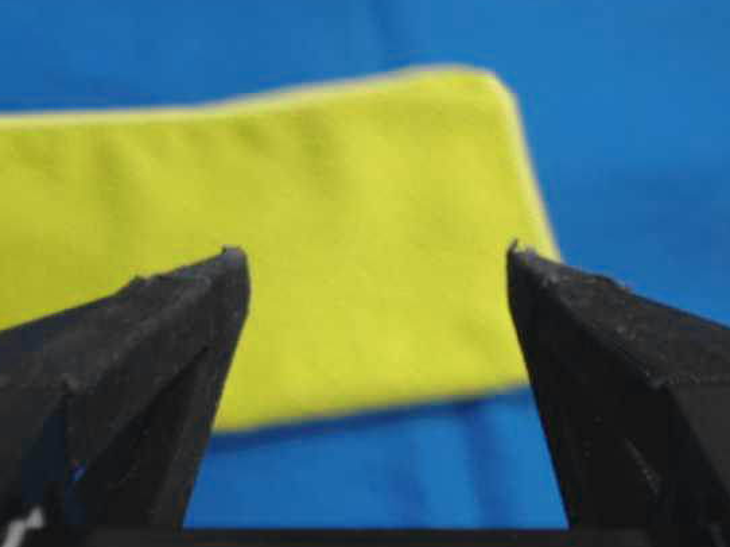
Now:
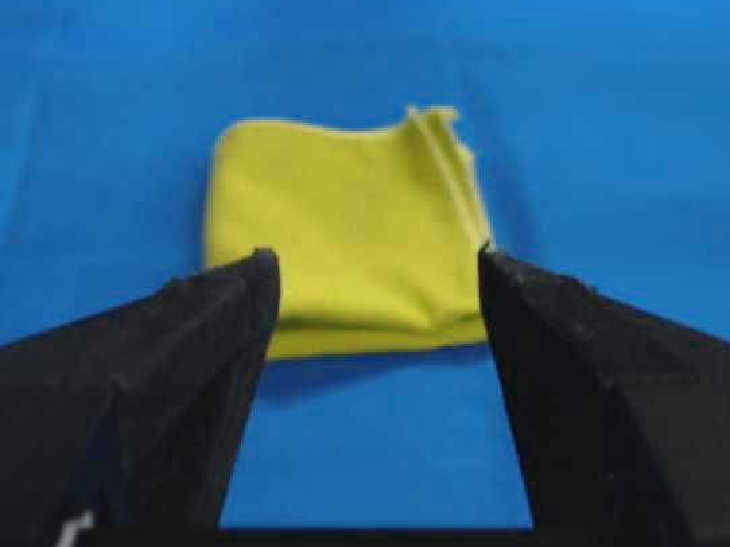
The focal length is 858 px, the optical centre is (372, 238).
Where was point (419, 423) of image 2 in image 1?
[309, 518]
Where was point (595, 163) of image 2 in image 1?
[536, 129]
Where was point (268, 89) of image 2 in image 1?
[116, 7]
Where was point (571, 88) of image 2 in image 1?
[510, 11]
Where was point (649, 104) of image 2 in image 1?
[606, 38]
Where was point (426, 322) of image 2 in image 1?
[318, 378]
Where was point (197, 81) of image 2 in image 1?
out of view
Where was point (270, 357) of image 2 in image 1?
hidden
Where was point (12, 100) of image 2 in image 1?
out of view
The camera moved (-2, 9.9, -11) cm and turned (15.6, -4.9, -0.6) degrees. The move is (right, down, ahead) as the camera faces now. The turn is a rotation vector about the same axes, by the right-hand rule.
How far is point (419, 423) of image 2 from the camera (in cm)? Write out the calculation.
In image 1: (309, 518)
Lens distortion: small
With the camera's turn undone = (309, 518) rotated by (-15.6, 4.9, 0.6) degrees = (375, 808)
Parallax in y = 808 − 423 = 385 px
Pixels from centre = 808 − 238 = 570 px
Depth = (focal length × move down − pixels from centre × move ahead) ÷ parallax = (858 × 9.9 − 570 × (-11)) ÷ 385 = (8494.2 − (-6270)) ÷ 385 = 14764.2 ÷ 385 = 38.3 cm
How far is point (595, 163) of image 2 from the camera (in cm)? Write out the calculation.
In image 1: (536, 129)
Lens distortion: small
With the camera's turn undone = (536, 129) rotated by (-15.6, 4.9, 0.6) degrees = (614, 367)
Parallax in y = 367 − 163 = 204 px
Pixels from centre = 367 − 238 = 129 px
Depth = (focal length × move down − pixels from centre × move ahead) ÷ parallax = (858 × 9.9 − 129 × (-11)) ÷ 204 = (8494.2 − (-1419)) ÷ 204 = 9913.2 ÷ 204 = 48.6 cm
